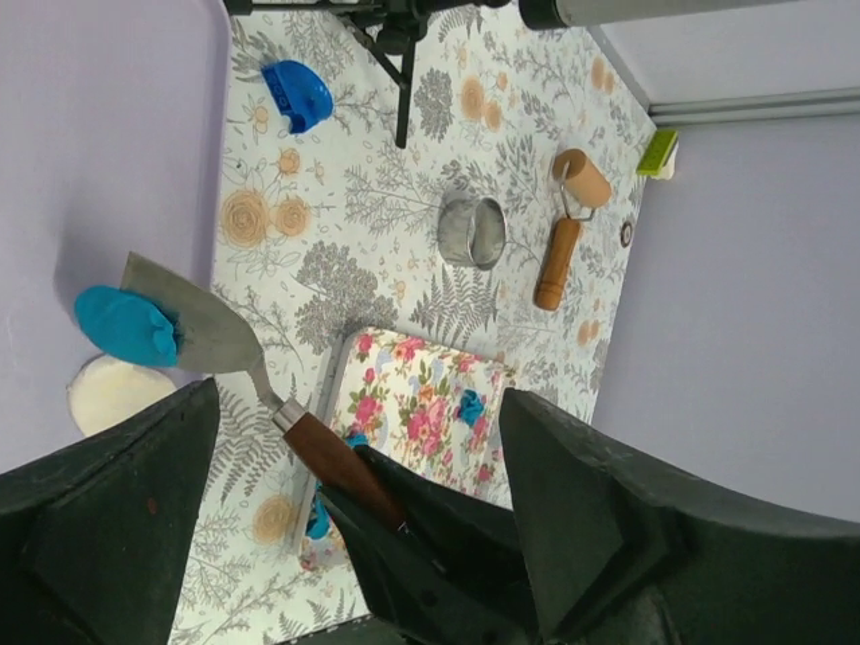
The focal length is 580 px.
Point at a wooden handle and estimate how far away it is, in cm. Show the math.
Position in the image: (566, 231)
Opposite edges: (544, 309), (569, 220)
Size in pixels = sqrt((569 - 544)^2 + (309 - 220)^2) = 92 px
Actual size ≈ 11.6 cm
Depth = focal length * actual size / size in pixels = 580 * 11.6 / 92 = 73.1 cm
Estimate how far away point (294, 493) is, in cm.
47.5
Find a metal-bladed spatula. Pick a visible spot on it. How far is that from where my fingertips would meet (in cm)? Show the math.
Where the fingertips would meet: pixel (361, 401), depth ≈ 14.9 cm
Metal-bladed spatula: pixel (222, 350), depth ≈ 31.5 cm
Forward = object depth - fingertip depth = 31.5 - 14.9 = 16.6 cm
Right of the fingertips ≈ -7.8 cm
Down from the fingertips ≈ -0.7 cm
Total distance = sqrt(forward^2 + right^2 + down^2) = sqrt(16.6^2 + (-7.8)^2 + (-0.7)^2) = 18.4 cm
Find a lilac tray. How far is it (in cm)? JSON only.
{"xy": [47, 100], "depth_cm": 29.5}
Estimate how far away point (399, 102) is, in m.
0.452
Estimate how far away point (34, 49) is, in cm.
28.6
